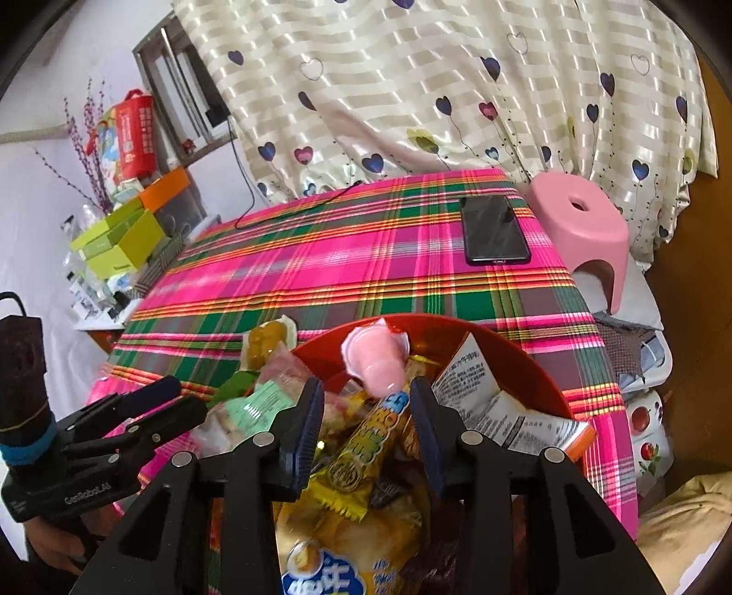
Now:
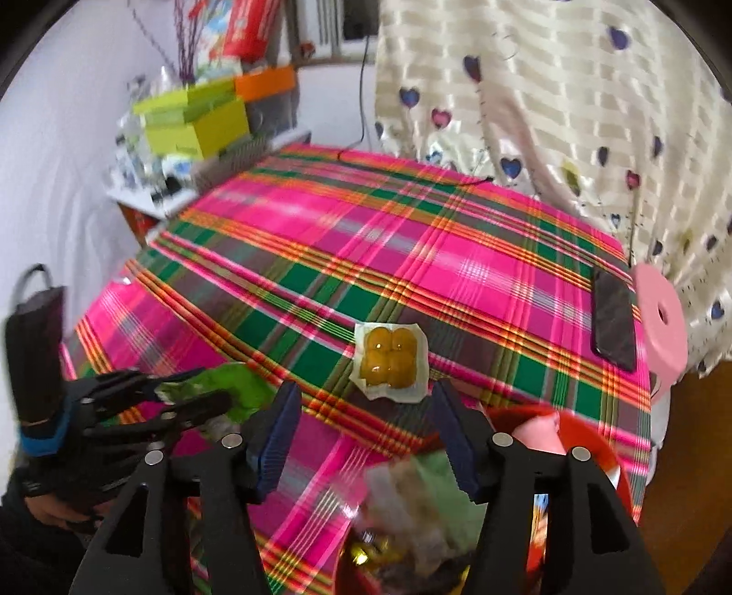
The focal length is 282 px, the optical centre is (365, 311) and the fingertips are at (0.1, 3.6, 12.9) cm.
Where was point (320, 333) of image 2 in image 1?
[224, 353]
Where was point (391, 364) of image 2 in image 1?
[263, 349]
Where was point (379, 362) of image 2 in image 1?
[256, 352]
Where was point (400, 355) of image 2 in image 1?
[270, 341]
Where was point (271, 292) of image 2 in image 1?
[193, 341]
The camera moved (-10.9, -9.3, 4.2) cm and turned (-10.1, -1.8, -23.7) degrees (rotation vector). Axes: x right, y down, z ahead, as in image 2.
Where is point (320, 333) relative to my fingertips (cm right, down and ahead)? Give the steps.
In image 1: (224, 353)
Lens distortion: large, but it mostly cancels out here
Without the rotation = (224, 353) rotated by (10.1, 1.8, 23.7) degrees = (239, 246)
Disparity in y = 246 - 333 = -87 px
Pixels from centre = 246 - 311 = -65 px
Depth = (focal length * move down - pixels from centre * move ahead) / disparity = (282 * (-9.3) - (-65) * 4.2) / (-87) = (-2622.6 - (-273)) / (-87) = -2349.6 / (-87) = 27.0 cm
Right of the camera = (x - centre x) * depth / focal length = (320 - 365) * 27.0 / 282 = -4.3 cm
Down from the camera = (y - centre y) * depth / focal length = (333 - 311) * 27.0 / 282 = 2.1 cm
Offset = (right, down, depth) - fingertips = (-4.3, 2.1, 27.0) - (0.1, 3.6, 12.9) = (-4.4, -1.5, 14.1) cm
Between the fingers? no
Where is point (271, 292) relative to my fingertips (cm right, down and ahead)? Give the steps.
In image 1: (193, 341)
Lens distortion: too large to triangulate
Depth by eye: about 29.3 cm
Right of the camera: about -10.1 cm
Down from the camera: about -2.1 cm
Offset = (right, down, depth) - fingertips = (-10.1, -2.1, 29.3) - (0.1, 3.6, 12.9) = (-10.2, -5.7, 16.4) cm
Between the fingers? no
